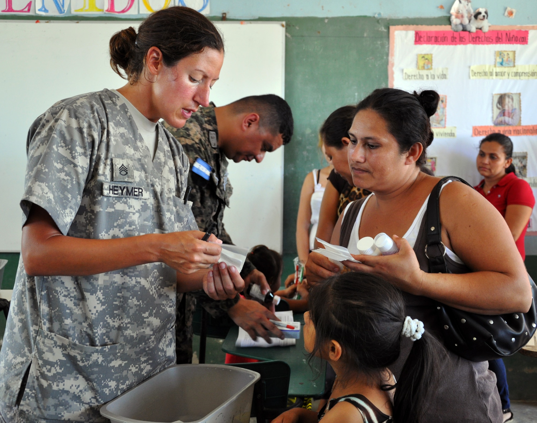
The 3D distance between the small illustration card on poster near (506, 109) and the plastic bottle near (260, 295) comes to 1.59 m.
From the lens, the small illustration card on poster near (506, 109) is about 2.97 m away.
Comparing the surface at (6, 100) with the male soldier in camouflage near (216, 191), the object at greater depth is the surface at (6, 100).
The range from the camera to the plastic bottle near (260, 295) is 2.10 m.
